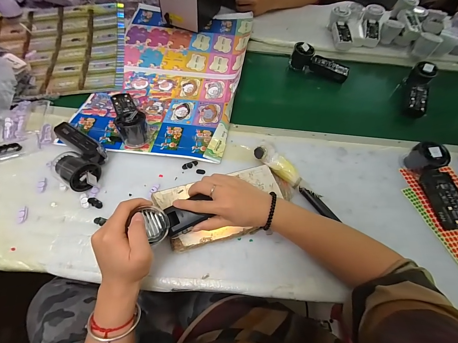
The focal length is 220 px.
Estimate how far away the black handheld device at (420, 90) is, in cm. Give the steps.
Opposite edges: (426, 61), (410, 117)
True span ≈ 15.0 cm
Apparent span = √((426 − 410)² + (117 − 61)²) = 58 px
Distance = focal length × true span / apparent span = 220 × 15.0 / 58 = 56.9 cm
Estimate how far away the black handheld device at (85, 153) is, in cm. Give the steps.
Opposite edges: (75, 127), (75, 191)
True span ≈ 11.9 cm
Apparent span = 191 − 127 = 64 px
Distance = focal length × true span / apparent span = 220 × 11.9 / 64 = 40.9 cm
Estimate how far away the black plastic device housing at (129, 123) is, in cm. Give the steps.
Opposite edges: (125, 93), (134, 147)
True span ≈ 11.7 cm
Apparent span = √((134 − 125)² + (147 − 93)²) = 55 px
Distance = focal length × true span / apparent span = 220 × 11.7 / 55 = 46.8 cm
